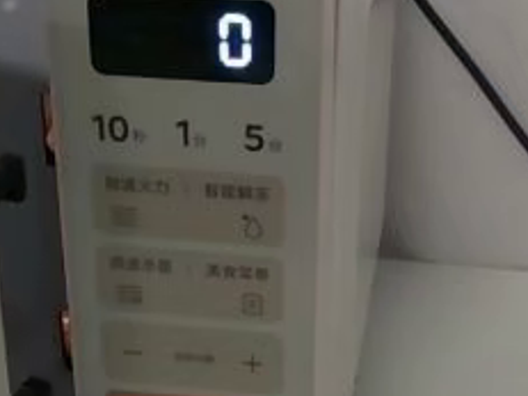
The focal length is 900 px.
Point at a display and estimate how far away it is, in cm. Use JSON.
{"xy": [216, 40], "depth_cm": 25.4}
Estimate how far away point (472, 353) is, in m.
0.51
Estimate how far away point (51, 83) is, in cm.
26.3
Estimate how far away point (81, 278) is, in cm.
28.4
